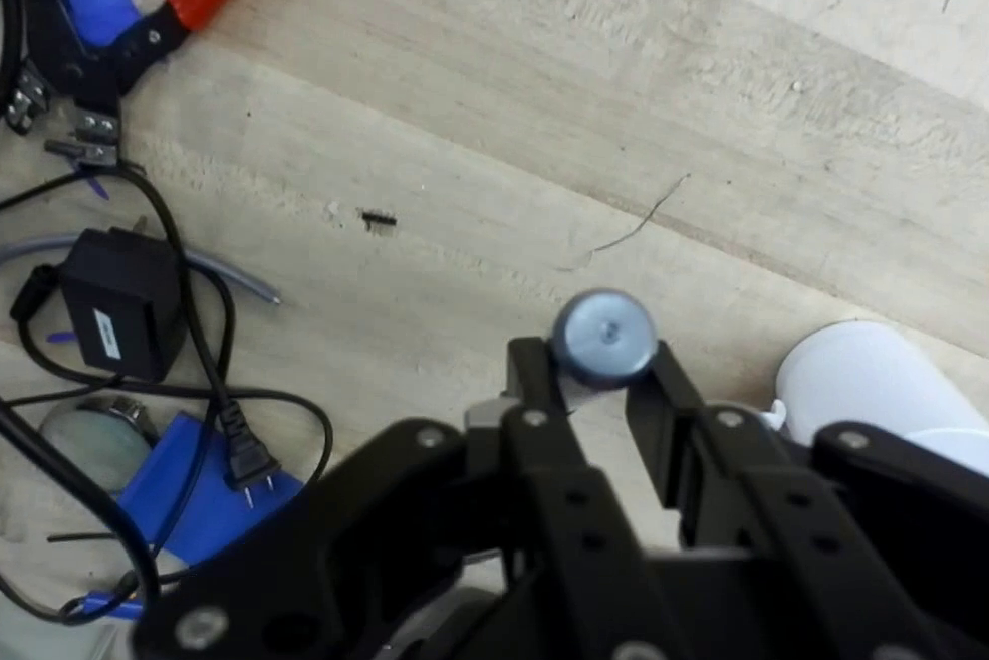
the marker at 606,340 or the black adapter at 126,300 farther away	The black adapter
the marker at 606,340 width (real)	2.2 centimeters
